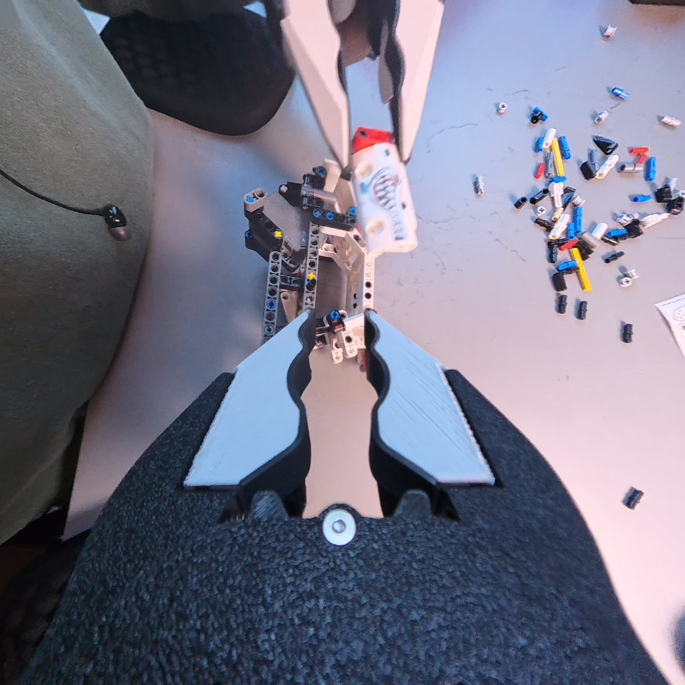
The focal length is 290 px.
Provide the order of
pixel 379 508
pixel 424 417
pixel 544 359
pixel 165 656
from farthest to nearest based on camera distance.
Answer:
1. pixel 544 359
2. pixel 379 508
3. pixel 424 417
4. pixel 165 656

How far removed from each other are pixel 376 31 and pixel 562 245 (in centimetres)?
21.9

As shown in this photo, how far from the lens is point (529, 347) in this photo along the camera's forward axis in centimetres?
24.3

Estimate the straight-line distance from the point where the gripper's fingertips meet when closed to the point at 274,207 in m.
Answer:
0.094

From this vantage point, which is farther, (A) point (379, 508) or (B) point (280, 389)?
(A) point (379, 508)

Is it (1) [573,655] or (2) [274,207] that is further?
(2) [274,207]

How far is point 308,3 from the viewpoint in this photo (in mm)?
127

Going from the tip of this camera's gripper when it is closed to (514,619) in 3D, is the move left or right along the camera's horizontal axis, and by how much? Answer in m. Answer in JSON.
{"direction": "right", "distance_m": 0.025}

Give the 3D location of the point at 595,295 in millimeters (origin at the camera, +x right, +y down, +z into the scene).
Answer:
(221, -41, 251)

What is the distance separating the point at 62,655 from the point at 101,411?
0.788 feet

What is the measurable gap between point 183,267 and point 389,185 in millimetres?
194

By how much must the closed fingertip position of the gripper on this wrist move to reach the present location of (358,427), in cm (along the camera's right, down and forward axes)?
(1.3, 8.2, 7.7)

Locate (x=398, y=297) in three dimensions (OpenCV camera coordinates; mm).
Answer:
(49, -39, 249)

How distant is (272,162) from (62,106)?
0.144 metres

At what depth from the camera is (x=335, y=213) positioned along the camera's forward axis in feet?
0.607

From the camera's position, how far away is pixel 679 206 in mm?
260

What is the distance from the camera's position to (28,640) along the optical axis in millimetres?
184

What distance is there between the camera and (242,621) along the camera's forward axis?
41mm

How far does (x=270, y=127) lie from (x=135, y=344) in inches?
9.24

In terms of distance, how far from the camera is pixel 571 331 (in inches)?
9.66

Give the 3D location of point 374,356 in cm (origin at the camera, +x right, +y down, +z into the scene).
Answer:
(1.2, 0.5, 10.6)

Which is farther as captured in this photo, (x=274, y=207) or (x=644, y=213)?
(x=644, y=213)

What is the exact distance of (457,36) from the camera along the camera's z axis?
29.8 centimetres

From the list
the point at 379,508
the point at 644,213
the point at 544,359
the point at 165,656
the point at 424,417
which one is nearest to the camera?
the point at 165,656

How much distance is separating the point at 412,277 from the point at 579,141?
0.218 meters

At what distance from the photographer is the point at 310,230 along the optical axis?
7.31 inches

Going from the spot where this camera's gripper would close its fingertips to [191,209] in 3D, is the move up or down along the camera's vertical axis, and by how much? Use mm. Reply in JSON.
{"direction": "up", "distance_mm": 105}
